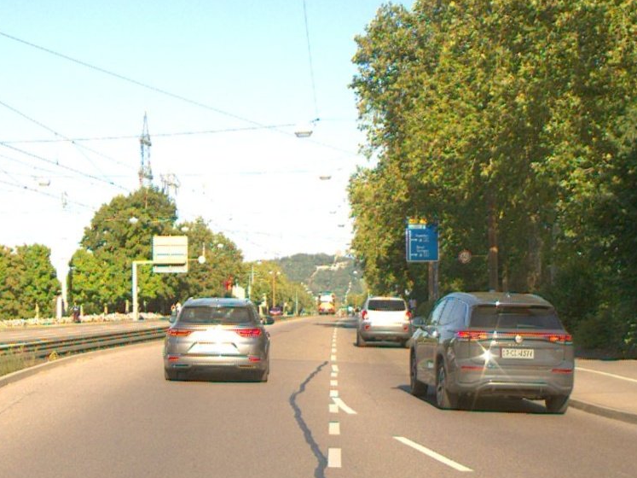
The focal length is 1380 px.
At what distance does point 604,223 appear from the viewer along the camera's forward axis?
3598cm

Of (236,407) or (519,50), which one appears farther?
(519,50)

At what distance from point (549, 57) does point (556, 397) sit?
16406 millimetres

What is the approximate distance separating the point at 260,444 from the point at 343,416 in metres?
3.62

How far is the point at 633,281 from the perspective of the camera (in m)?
34.9

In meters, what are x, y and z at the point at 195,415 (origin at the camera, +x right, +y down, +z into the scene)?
(-1.58, 2.16, 17.61)

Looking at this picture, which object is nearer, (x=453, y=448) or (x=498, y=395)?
(x=453, y=448)

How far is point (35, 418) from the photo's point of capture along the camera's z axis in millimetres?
16410

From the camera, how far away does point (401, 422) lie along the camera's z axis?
1713cm

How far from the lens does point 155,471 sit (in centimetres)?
1174

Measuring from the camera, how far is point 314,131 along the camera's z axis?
52.7 meters

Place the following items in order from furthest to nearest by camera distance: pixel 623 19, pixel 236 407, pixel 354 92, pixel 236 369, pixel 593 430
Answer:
pixel 354 92 → pixel 623 19 → pixel 236 369 → pixel 236 407 → pixel 593 430

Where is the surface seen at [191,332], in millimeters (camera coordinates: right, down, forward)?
(-2147, 1500, 23173)

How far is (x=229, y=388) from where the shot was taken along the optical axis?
22.1 metres

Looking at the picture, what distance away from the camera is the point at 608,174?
1316 inches

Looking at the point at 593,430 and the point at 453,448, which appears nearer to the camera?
the point at 453,448

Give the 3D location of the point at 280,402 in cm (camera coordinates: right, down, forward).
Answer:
(-54, 223, 1972)

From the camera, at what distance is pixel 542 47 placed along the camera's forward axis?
34.4 m

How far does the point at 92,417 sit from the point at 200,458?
4211mm

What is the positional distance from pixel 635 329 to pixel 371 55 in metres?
32.0

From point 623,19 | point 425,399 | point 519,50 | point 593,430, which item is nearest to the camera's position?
point 593,430

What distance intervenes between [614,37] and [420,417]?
21.2 metres

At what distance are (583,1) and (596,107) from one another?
391 centimetres
